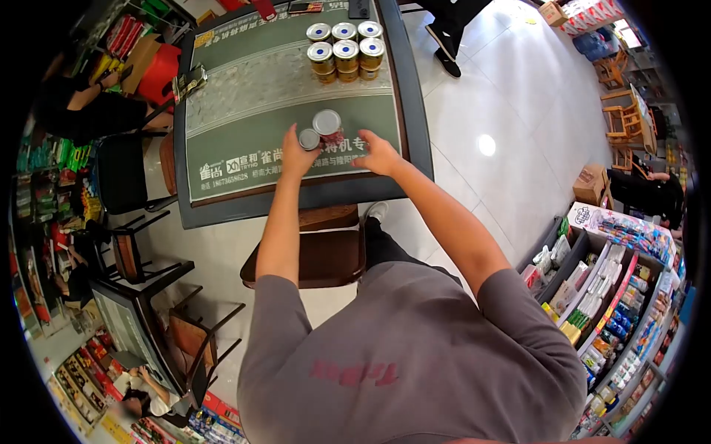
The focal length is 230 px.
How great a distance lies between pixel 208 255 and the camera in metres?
1.711

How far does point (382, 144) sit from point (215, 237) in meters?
1.804

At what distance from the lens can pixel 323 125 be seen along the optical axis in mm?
485

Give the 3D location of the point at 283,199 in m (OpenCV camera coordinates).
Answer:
(-0.153, -0.064, 0.469)

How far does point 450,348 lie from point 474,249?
155 millimetres

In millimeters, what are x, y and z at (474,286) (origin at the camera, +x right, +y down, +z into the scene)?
(190, 91, 316)

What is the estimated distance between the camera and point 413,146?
646 mm

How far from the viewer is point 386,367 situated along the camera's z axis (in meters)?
0.234

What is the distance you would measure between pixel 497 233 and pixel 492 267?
4.777 ft

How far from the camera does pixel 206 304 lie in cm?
166.4

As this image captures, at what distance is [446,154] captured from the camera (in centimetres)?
136.7

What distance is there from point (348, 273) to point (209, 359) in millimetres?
1324

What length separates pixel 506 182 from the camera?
1.388 meters

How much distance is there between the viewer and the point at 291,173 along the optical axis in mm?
490

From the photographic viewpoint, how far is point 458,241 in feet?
1.120

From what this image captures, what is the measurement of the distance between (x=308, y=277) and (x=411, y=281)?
0.275 meters

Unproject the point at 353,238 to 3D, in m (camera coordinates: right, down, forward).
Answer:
(-0.003, 0.031, 0.741)
